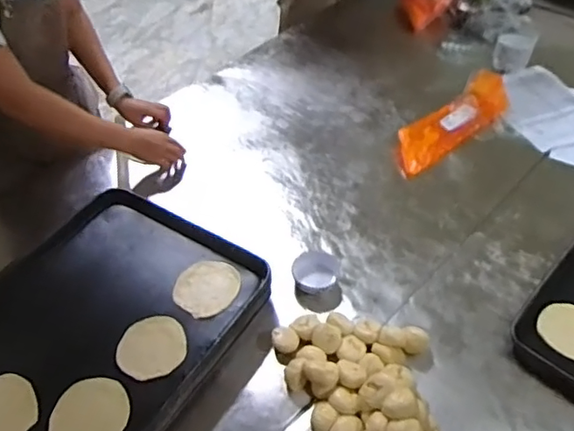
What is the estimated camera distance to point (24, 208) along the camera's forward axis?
1160 millimetres

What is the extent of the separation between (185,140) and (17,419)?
0.679 m

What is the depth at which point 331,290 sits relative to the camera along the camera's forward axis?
3.201ft

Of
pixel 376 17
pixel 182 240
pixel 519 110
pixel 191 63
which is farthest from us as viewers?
pixel 191 63

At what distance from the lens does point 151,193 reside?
1153 millimetres

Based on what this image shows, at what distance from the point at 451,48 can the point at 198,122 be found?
67.7cm

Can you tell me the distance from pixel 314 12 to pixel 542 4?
644 millimetres

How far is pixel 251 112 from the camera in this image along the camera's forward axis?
132.3 cm

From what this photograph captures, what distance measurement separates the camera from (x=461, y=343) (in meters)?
0.912

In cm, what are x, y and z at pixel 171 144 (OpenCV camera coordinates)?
(-24.8, -15.1, 120.2)

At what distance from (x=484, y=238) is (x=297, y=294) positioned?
37.9 cm

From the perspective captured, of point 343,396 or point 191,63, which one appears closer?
point 343,396

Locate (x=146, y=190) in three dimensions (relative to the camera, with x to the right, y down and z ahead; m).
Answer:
(-0.293, -0.051, 1.156)

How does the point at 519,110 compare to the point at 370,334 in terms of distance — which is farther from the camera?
the point at 519,110

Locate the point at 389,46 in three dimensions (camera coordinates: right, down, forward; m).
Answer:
(0.295, -0.484, 1.650)

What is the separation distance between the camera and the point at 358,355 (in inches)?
34.49

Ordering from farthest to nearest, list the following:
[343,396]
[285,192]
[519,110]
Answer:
[519,110], [285,192], [343,396]

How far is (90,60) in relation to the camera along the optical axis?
1179mm

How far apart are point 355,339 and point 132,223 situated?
1.536 ft

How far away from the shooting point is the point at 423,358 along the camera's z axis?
0.902m

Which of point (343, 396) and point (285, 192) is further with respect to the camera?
point (285, 192)

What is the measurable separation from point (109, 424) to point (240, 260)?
32.2 centimetres

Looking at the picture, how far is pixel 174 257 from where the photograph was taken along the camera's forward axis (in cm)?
100.7
